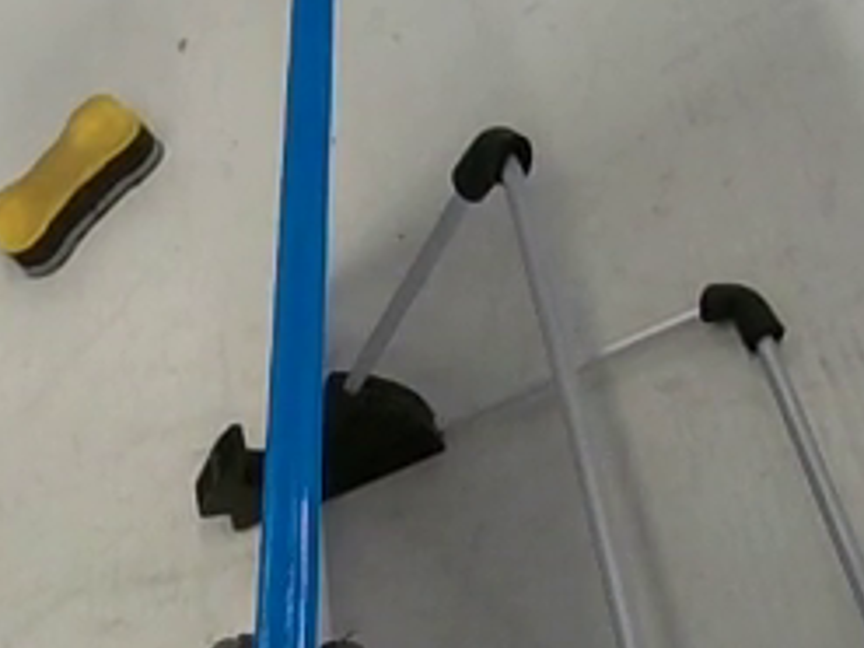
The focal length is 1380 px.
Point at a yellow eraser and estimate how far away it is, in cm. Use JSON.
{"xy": [106, 148], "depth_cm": 51.5}
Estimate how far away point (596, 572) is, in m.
0.37
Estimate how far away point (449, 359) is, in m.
0.42
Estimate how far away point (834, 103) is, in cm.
40.0
